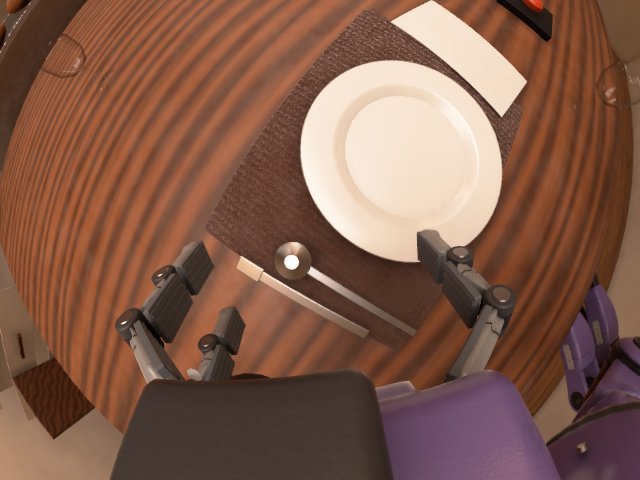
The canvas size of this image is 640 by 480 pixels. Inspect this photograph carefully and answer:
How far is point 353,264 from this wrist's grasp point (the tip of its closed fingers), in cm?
14.2

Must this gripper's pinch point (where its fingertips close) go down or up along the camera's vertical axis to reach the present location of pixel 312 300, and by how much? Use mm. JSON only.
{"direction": "down", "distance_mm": 55}

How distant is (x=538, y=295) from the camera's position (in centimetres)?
27.6

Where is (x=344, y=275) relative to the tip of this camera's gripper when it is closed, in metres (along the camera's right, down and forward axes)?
(0.030, 0.024, 0.137)

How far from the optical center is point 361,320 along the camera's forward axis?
0.957ft

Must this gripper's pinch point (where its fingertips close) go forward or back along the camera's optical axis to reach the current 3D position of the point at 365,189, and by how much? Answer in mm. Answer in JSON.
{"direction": "forward", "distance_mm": 125}

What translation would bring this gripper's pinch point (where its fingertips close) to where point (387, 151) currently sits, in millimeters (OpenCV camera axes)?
(82, -123, 120)

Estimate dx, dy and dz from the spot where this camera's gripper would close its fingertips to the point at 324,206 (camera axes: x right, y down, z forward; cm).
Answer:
(0.6, -5.4, 11.6)

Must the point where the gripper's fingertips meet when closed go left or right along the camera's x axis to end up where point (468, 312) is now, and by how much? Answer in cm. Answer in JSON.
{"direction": "right", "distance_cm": 6.7}

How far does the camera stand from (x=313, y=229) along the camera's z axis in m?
0.289

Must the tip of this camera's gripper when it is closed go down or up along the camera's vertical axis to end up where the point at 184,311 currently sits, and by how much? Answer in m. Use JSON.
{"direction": "down", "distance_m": 0.018}

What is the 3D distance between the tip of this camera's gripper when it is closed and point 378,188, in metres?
0.161

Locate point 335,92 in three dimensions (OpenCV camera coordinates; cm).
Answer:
(1.9, -17.8, 26.2)

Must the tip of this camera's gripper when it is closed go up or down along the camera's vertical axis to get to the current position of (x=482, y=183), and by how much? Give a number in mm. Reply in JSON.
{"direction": "up", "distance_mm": 88}

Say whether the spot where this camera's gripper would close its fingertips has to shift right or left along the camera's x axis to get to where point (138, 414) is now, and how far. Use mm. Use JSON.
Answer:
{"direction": "left", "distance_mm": 21}

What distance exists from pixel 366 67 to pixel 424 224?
8.27 inches

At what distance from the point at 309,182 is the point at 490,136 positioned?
247mm

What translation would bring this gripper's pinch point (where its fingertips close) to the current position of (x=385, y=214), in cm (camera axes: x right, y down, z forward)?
(7.6, -4.7, 12.1)

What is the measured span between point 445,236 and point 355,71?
0.231 metres

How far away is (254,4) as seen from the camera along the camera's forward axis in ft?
0.909
